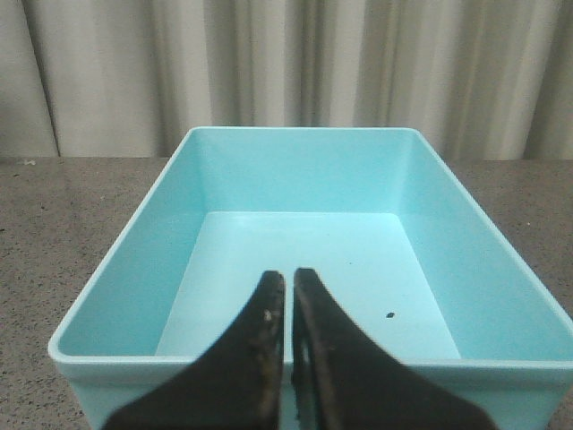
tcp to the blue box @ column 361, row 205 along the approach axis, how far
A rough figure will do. 36 centimetres
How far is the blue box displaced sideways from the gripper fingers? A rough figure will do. 9 centimetres to the right
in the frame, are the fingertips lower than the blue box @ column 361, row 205 yes
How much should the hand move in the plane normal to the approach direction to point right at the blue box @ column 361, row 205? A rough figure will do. 9 centimetres to the right, 11 centimetres down
